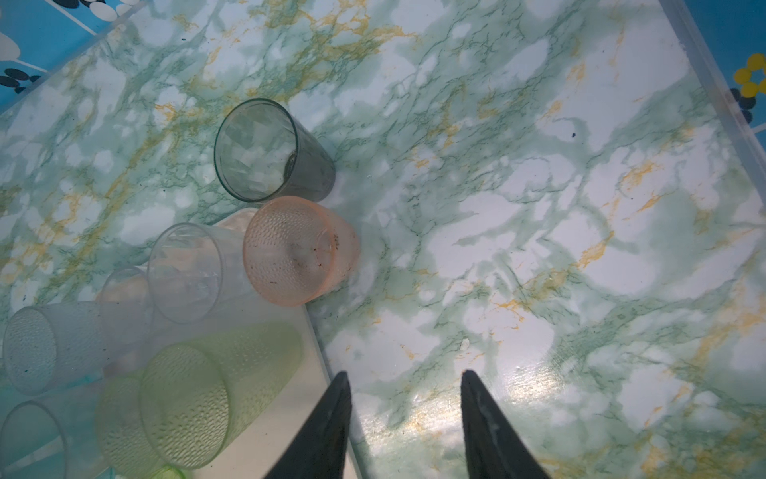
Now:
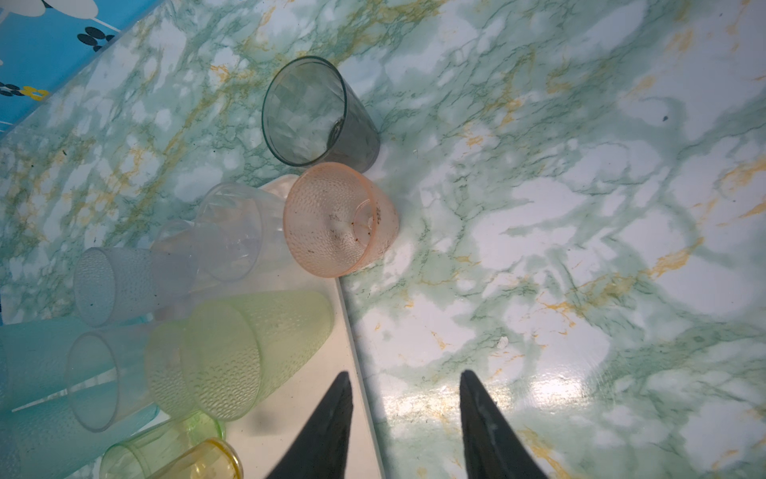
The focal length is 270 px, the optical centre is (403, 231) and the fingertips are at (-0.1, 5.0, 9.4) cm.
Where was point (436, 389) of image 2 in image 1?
[409, 399]
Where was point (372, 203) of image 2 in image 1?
[330, 230]
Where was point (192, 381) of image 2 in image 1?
[154, 434]
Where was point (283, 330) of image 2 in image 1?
[250, 364]
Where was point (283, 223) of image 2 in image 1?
[243, 258]
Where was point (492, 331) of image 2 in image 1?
[454, 336]
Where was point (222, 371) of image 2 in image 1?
[187, 417]
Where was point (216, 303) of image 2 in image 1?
[177, 347]
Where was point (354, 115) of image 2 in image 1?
[306, 150]
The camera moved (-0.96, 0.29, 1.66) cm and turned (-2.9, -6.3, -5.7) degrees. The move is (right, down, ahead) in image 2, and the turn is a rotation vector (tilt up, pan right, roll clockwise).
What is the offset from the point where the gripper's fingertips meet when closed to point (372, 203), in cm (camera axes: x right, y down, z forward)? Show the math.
Match in image 1: (330, 230)
Lens distortion: small, but non-square pixels can throw off triangulation
Depth ≈ 17.5 cm
Right of the camera = (x - centre x) · depth / focal length = (372 - 403) · 17.5 / 270 = -2.0 cm
Down from the camera = (y - centre y) · depth / focal length = (203 - 231) · 17.5 / 270 = -1.8 cm
Offset = (right, down, depth) - fingertips = (-2.0, -1.8, 17.5) - (-0.1, 5.0, 9.4) = (-1.9, -6.8, 8.1) cm
Between the fingers? no
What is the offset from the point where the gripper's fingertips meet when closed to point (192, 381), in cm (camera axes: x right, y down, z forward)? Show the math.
Match in image 1: (154, 434)
Lens distortion: small
Corrected for the turn = (154, 434) rotated by (2.9, 6.3, 5.7) degrees = (195, 376)
Parallax in y = 376 - 381 = -5 px, too small to triangulate
Depth ≈ 19.1 cm
Right of the camera ≈ -15.1 cm
Down from the camera ≈ 10.0 cm
Offset = (right, down, depth) - fingertips = (-15.1, 10.0, 19.1) - (-0.1, 5.0, 9.4) = (-15.0, 5.0, 9.7) cm
Between the fingers? no
